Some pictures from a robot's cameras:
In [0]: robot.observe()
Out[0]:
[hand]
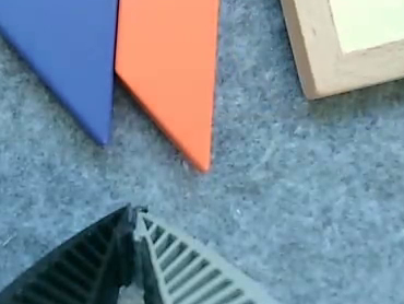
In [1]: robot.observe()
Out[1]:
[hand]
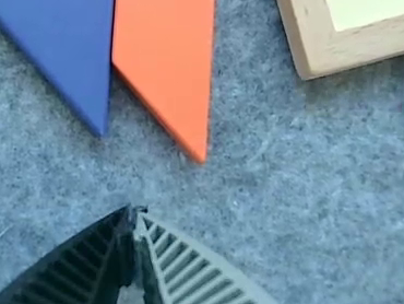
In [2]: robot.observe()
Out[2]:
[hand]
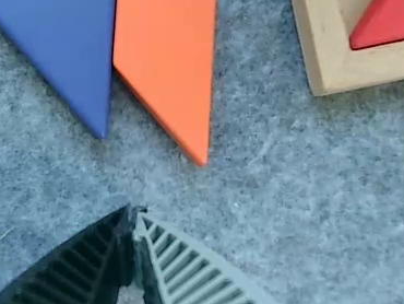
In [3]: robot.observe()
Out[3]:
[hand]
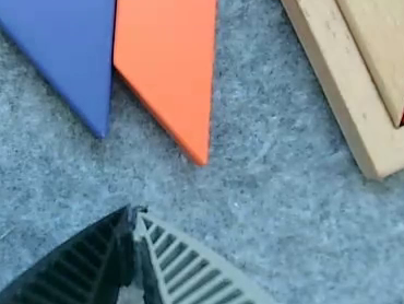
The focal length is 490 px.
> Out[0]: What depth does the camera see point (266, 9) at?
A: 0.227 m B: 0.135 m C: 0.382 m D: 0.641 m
B: 0.135 m
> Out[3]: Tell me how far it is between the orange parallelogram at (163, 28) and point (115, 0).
0.014 m.
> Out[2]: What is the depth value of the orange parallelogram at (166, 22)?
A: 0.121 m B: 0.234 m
A: 0.121 m
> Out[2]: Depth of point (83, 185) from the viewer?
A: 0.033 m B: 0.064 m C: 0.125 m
C: 0.125 m
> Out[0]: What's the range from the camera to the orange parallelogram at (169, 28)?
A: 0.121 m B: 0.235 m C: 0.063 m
A: 0.121 m
